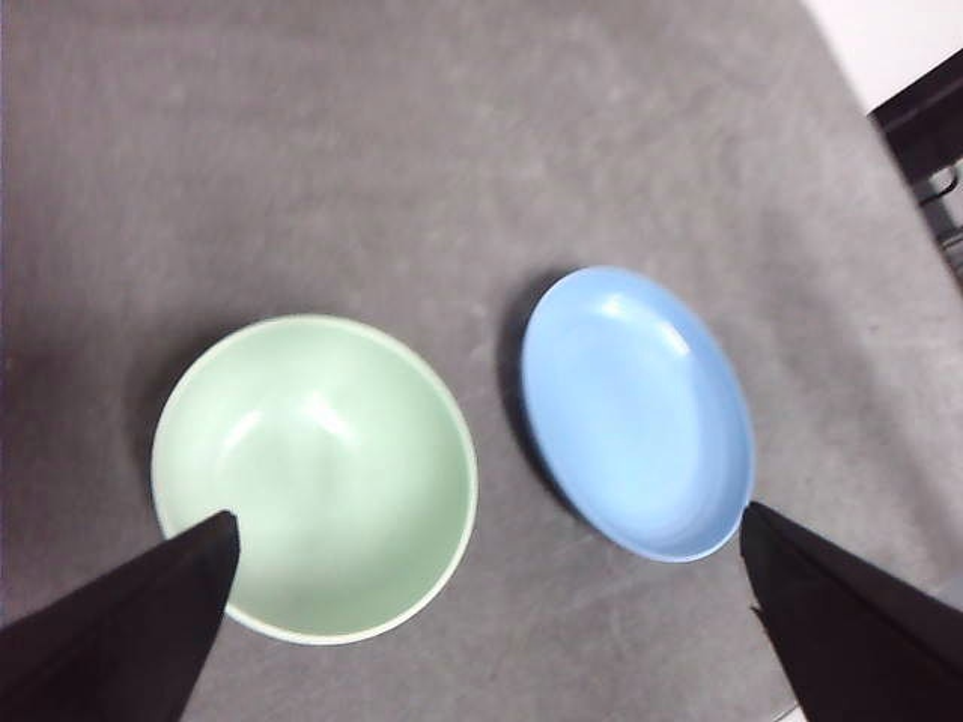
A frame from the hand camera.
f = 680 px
- Measuring x from the photo's centre, increasing to the left, is the blue plate at x=637, y=409's horizontal error negative or positive?
= negative
- Compared with the left side of the image, does the right side show less or more of the green bowl at x=312, y=427?
= less
